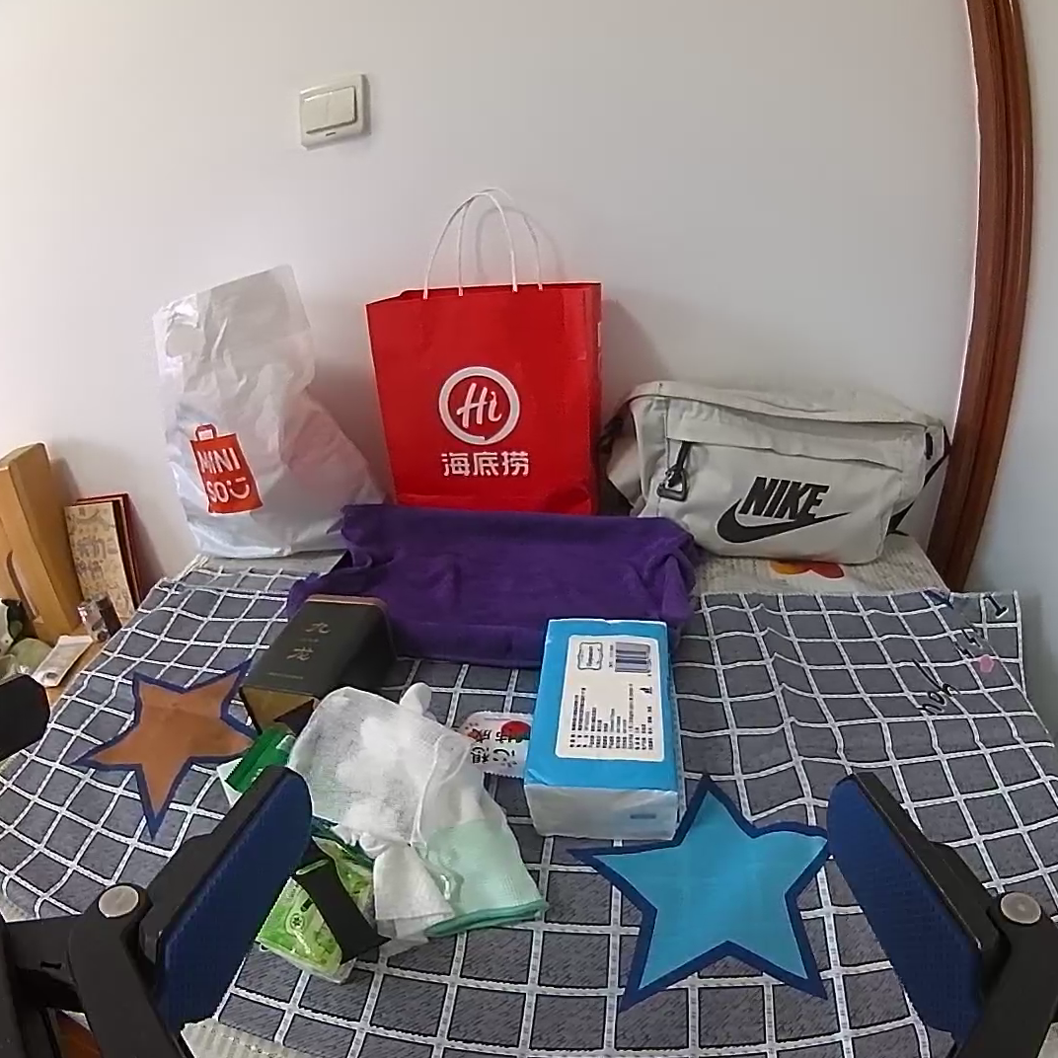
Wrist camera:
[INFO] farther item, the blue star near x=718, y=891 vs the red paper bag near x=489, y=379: The red paper bag
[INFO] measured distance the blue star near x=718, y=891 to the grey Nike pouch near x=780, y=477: 17 inches
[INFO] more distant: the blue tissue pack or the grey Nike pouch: The grey Nike pouch
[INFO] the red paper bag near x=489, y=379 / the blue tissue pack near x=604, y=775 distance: 17 inches
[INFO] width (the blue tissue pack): 4 inches
